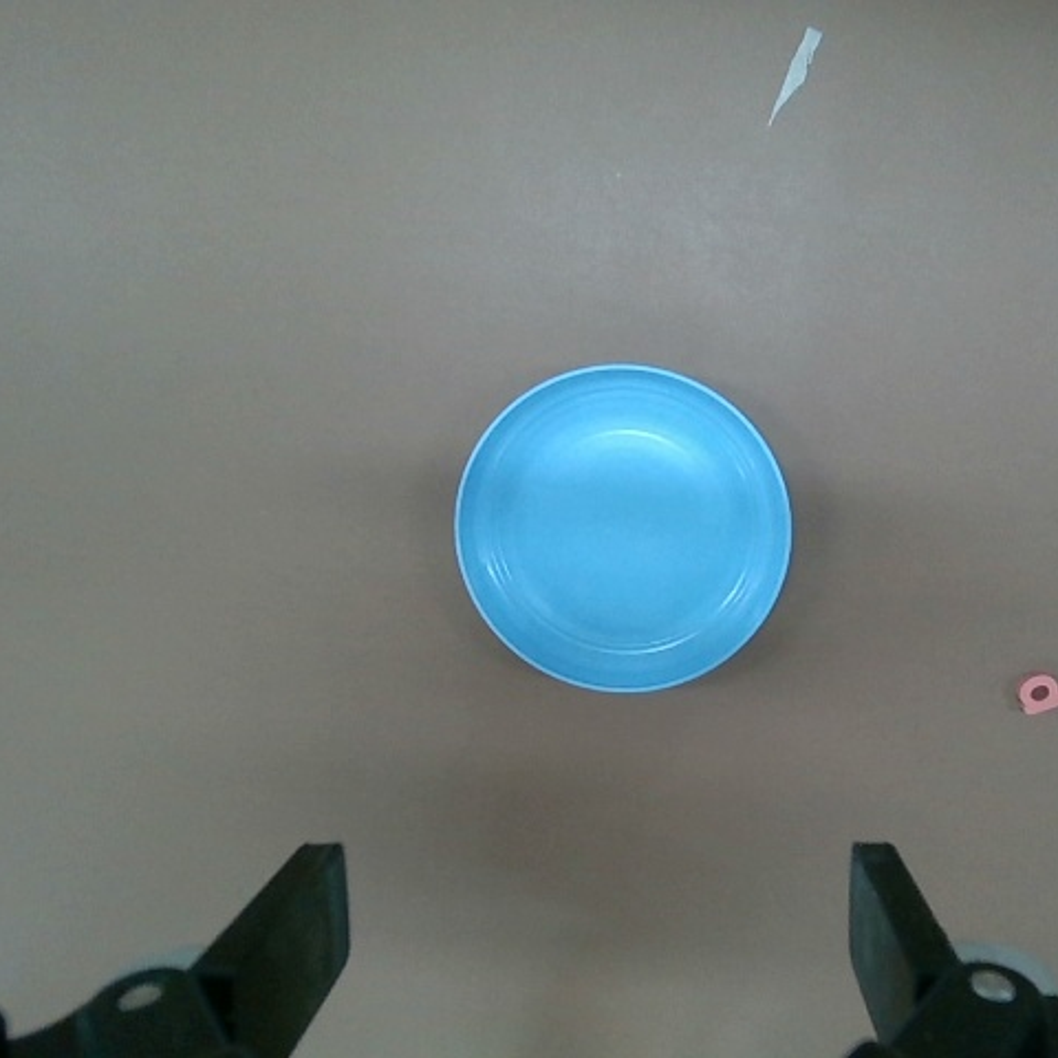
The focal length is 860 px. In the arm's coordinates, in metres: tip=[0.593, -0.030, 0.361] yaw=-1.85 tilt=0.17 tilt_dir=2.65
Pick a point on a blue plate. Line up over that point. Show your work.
Blue plate: at (620, 501)
Spot straight below the gripper: (658, 489)
Error right in the picture ≈ -0.024 m
Error up in the picture ≈ -0.008 m
Picture right, in the arm's axes = (cos(yaw), sin(yaw)) = (cos(-1.85), sin(-1.85)) = (-0.276, -0.961)
Picture up, in the arm's axes = (-sin(yaw), cos(yaw)) = (0.961, -0.276)
Move = error right * picture right + error up * picture up = -0.024 * (-0.276, -0.961) + (-0.008) * (0.961, -0.276) = (-0.001, 0.025) m
New position = tip + move = (0.593, -0.030) + (-0.001, 0.025) = (0.592, -0.005) m
Length of the move = sqrt((-0.001)^2 + 0.025^2) = 0.025 m
Lined up before moving (within 0.02 m)? 0.025 >= 0.02, so no
